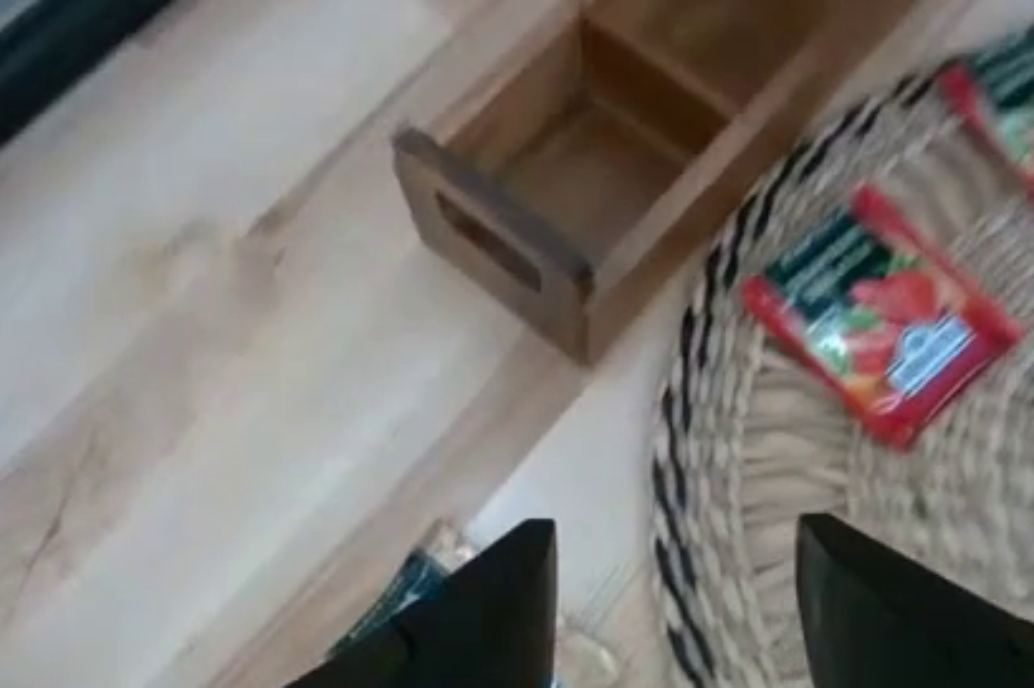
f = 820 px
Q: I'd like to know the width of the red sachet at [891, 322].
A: 7.3 cm
